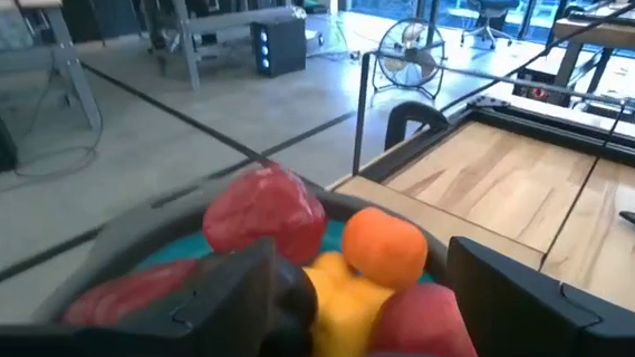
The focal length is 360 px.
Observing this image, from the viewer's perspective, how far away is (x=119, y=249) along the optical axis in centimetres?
19.4

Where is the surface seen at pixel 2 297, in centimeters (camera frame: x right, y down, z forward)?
(-118.0, 44.8, 139.0)

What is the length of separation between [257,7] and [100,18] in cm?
164.2

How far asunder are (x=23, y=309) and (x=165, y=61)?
112.64 inches

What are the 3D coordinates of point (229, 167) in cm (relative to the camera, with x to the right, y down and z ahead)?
(-51.9, -6.1, 217.3)

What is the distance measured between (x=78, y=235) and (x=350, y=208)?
1.84 meters

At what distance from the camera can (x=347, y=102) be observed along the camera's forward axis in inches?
120.37

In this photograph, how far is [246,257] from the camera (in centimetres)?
8.8

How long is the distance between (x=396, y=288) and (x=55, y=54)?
3206 mm

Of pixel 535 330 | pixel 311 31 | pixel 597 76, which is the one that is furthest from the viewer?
pixel 311 31

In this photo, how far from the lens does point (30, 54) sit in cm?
261.7

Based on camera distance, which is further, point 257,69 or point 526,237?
point 257,69

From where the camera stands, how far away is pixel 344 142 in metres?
2.44

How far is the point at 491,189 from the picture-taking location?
460mm

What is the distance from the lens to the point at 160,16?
3368 mm

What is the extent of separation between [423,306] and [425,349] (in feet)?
0.05

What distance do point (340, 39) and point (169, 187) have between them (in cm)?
310.9

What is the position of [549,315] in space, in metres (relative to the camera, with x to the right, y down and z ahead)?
(0.041, 0.024, 0.061)

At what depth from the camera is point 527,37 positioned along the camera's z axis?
3.81m

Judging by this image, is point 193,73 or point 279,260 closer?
point 279,260

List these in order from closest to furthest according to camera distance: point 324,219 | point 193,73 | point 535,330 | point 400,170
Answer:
1. point 535,330
2. point 324,219
3. point 400,170
4. point 193,73

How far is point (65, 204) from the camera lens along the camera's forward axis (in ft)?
6.15

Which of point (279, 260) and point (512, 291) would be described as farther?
point (279, 260)
